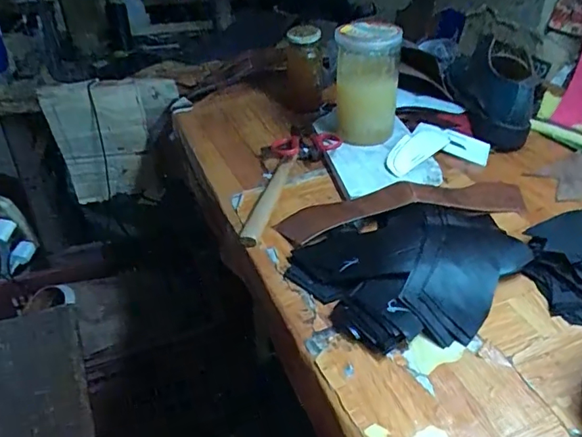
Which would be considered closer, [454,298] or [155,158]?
[454,298]

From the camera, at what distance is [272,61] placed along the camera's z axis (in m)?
1.189

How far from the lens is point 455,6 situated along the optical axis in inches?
45.97

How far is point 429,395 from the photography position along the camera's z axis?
1.436ft

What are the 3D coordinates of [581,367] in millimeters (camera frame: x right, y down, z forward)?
(269, 137, 449)

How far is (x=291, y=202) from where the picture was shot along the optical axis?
2.317 ft

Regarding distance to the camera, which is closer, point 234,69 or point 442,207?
point 442,207

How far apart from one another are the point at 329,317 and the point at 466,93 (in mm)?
631

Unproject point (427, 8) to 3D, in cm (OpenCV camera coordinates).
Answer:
(35.4, -54.0, 127.3)

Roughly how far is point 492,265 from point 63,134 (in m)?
1.034

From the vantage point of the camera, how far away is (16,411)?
0.827 m

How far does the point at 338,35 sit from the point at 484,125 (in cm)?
28.9

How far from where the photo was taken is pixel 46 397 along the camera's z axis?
84.8 centimetres

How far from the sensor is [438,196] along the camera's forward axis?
2.149 feet

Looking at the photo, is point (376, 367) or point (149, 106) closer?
point (376, 367)

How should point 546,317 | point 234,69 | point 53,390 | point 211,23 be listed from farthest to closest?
point 211,23, point 234,69, point 53,390, point 546,317

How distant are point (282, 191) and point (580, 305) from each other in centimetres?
40.1

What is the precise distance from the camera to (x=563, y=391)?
0.428 m

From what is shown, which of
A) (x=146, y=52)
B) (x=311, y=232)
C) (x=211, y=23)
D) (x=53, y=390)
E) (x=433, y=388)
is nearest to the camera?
(x=433, y=388)

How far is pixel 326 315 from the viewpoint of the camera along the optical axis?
1.704 ft

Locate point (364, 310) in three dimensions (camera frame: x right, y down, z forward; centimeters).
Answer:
(7.4, 9.2, 49.7)

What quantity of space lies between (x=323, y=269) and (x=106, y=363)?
713mm

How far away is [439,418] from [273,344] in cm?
79.1
